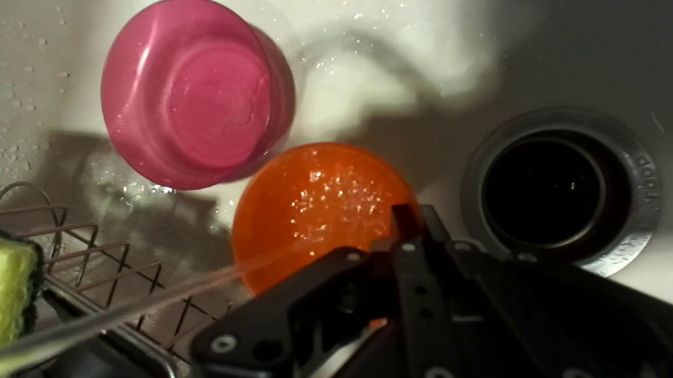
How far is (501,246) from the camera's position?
25.6 centimetres

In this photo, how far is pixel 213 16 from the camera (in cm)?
25.1

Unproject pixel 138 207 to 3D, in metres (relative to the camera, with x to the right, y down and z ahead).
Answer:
(-0.157, 0.015, 0.311)

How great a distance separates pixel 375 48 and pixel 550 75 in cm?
11.2

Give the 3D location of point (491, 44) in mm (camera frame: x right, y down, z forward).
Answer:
(99, -92, 248)

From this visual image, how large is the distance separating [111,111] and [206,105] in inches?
2.45

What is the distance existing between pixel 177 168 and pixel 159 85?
0.067 m

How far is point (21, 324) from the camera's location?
15.7 cm

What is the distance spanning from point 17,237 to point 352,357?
0.460 feet

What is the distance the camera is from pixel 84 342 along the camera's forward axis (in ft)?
0.498

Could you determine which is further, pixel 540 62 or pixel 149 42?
pixel 149 42

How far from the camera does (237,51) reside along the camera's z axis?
0.931ft

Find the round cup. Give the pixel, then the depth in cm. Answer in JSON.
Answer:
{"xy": [199, 99], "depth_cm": 29.4}

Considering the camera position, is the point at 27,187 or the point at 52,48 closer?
the point at 52,48

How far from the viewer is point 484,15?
0.813ft

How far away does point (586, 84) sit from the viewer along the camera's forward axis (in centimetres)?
23.7

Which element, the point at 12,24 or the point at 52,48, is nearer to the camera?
the point at 12,24

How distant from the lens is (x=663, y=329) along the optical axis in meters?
0.090
